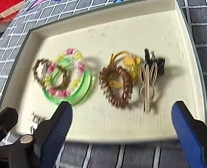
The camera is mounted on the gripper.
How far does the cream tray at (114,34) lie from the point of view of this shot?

Looks like 27 centimetres.

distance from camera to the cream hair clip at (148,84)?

That's 19 centimetres.

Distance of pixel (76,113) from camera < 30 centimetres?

yes

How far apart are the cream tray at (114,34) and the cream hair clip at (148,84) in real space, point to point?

I get 12 centimetres.

